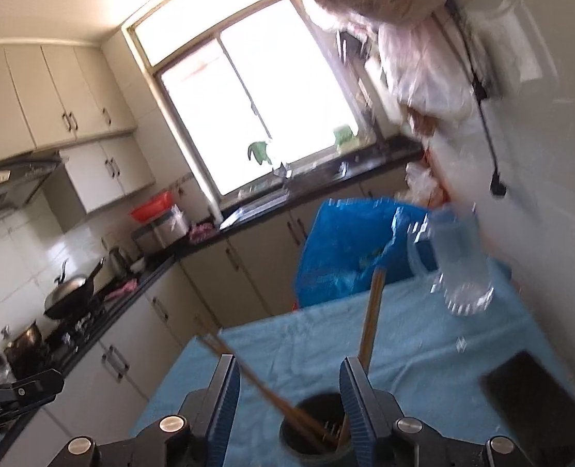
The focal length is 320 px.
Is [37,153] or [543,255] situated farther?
[37,153]

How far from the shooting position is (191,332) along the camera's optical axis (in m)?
1.641

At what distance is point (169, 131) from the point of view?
6.837ft

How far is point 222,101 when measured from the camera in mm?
2063

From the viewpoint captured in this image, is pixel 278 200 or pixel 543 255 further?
pixel 278 200

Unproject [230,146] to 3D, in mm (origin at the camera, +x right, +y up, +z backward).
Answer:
(-401, 625, -2175)

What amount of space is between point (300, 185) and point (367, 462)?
1.621 meters

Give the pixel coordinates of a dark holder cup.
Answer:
(320, 456)

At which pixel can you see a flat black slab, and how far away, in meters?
[542,415], 0.200 meters

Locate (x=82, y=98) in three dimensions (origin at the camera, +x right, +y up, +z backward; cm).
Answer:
(-131.0, 93.9, -162.1)

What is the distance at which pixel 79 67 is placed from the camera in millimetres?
1645

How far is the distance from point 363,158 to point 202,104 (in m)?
1.190

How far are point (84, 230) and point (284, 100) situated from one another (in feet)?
5.127

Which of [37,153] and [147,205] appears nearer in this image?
[37,153]

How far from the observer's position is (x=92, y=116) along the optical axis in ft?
5.502

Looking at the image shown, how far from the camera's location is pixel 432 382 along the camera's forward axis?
0.333 m

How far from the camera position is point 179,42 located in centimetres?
194.9

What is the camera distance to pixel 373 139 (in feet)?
6.035

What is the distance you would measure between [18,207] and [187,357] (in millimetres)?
1539
